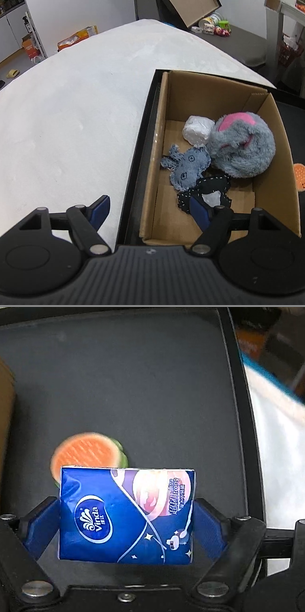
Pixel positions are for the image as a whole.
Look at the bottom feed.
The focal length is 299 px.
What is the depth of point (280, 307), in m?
0.52
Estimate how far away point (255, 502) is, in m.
0.22
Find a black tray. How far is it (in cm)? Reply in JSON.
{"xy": [118, 375], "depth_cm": 30.0}
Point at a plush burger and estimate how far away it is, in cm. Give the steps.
Position in the image: (88, 453)
Opposite edges: (50, 463), (121, 446)
Apparent size = √((121 − 50)² + (463 − 446)²) = 73 px
True size ≈ 6.1 cm
Distance from the camera = focal length × true size ÷ apparent size = 299 × 6.1 ÷ 73 = 25.0 cm
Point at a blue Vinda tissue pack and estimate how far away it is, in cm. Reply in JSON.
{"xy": [127, 514], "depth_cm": 12.9}
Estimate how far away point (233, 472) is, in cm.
24.8
